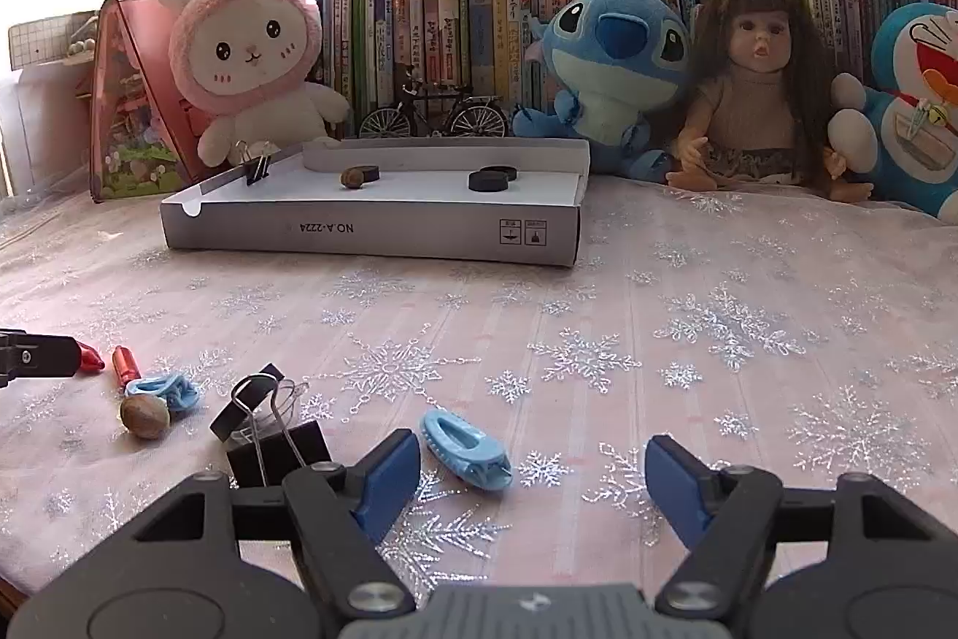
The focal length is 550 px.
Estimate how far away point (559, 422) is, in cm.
19.5
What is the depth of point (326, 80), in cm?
58.4
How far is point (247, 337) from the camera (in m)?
0.237
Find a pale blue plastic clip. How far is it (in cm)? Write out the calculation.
Location: (465, 449)
Opposite edges: (452, 473), (480, 429)
Size in pixels = √((480 − 452)² + (473 − 429)²) = 52 px
Actual size ≈ 1.7 cm
Depth = focal length × actual size / size in pixels = 550 × 1.7 / 52 = 18.0 cm
